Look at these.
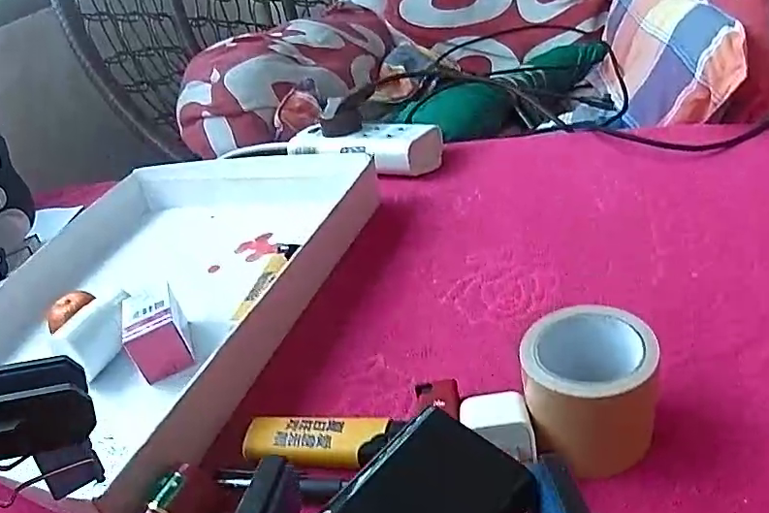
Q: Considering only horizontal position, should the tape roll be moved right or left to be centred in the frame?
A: Left
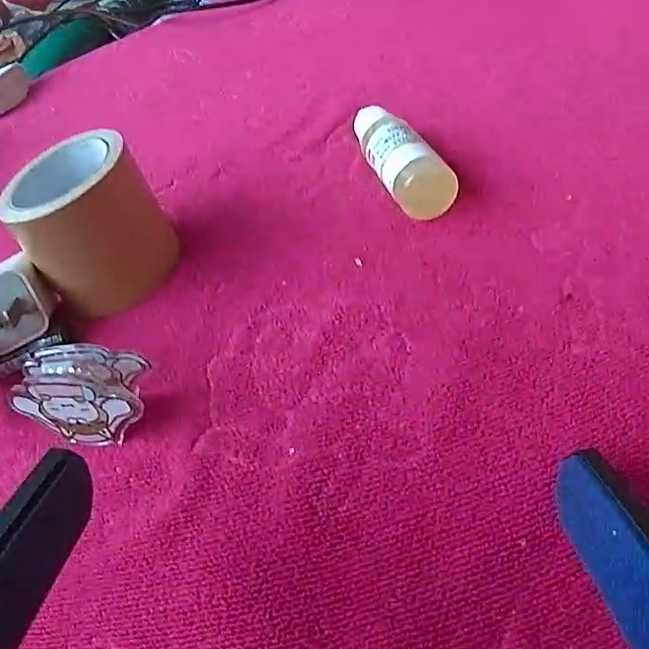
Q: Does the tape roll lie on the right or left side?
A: Left
